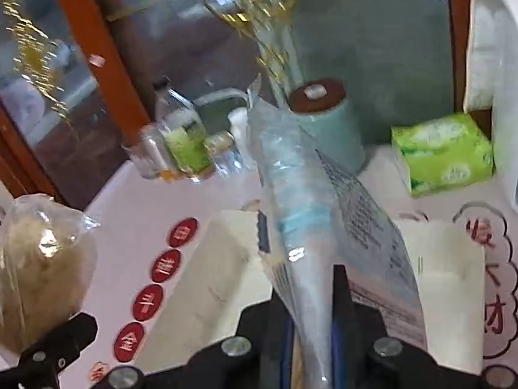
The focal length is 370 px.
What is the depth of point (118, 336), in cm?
43.4
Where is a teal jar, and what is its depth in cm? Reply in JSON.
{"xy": [329, 120], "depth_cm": 50.9}
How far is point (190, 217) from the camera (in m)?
0.59
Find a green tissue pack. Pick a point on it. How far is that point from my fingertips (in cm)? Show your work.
Where the fingertips would meet: at (311, 280), depth ≈ 12.9 cm
Green tissue pack: at (443, 150), depth ≈ 47.8 cm
Ahead = object depth - fingertip depth = 47.8 - 12.9 = 34.9 cm
Right of the fingertips ≈ 18.3 cm
Down from the fingertips ≈ -7.5 cm
Straight-line distance = sqrt(ahead^2 + right^2 + down^2) = sqrt(34.9^2 + 18.3^2 + (-7.5)^2) = 40.1 cm
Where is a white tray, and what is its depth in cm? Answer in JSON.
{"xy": [218, 282], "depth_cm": 44.1}
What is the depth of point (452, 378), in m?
0.07
